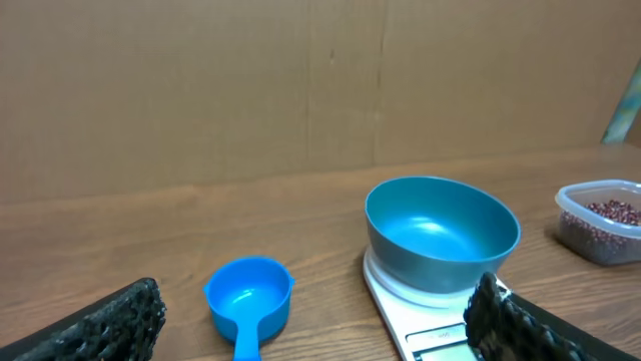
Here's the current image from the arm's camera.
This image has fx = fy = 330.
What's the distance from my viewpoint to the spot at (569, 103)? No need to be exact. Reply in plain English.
Looking through the camera, the spot at (569, 103) is about 79 cm away.
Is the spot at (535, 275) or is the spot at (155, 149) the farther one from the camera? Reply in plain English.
Between the spot at (155, 149) and the spot at (535, 275), the one that lies farther from the camera is the spot at (155, 149).
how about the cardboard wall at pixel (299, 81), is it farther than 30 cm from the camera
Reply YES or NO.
YES
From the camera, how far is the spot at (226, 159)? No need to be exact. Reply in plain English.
From the lens, the spot at (226, 159) is about 63 cm away.
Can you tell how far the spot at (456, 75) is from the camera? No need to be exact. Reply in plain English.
The distance between the lens and the spot at (456, 75) is 68 cm.
